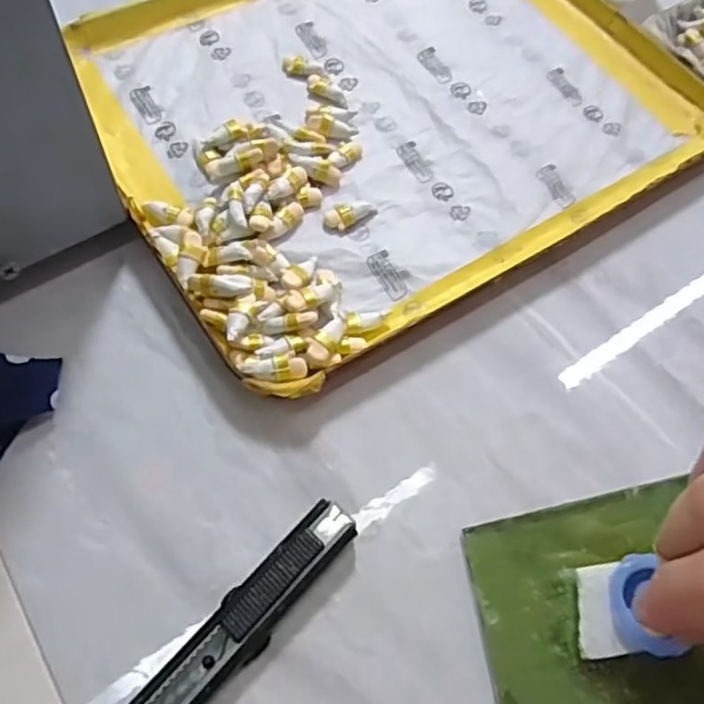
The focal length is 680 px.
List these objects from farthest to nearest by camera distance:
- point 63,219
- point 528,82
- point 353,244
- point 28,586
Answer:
point 528,82 → point 353,244 → point 63,219 → point 28,586

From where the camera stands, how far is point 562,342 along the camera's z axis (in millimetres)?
253

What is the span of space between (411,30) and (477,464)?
0.210 metres

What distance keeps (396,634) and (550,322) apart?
0.405 ft

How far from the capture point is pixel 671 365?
0.827ft

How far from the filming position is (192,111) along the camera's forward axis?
286mm

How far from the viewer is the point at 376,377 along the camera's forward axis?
0.241 meters

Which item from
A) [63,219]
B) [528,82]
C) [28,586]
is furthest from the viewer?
[528,82]

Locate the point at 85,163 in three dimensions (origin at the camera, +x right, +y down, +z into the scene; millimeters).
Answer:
(-90, -64, 224)

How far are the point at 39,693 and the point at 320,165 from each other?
7.90 inches

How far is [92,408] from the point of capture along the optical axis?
9.02 inches

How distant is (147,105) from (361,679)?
9.27 inches

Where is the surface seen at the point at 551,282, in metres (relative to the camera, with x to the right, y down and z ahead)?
(0.078, -0.028, 0.264)

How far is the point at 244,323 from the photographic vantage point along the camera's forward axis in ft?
0.766

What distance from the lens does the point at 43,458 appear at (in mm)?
222

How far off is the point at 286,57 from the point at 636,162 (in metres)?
0.162

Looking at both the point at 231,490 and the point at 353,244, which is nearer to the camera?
the point at 231,490

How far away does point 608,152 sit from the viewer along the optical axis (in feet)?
0.945

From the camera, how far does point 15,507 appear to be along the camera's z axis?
216mm

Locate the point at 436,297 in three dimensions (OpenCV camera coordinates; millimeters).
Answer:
(32, -21, 255)

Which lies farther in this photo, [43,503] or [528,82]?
[528,82]

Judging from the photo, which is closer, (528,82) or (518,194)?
(518,194)

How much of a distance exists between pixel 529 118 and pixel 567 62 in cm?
4.2
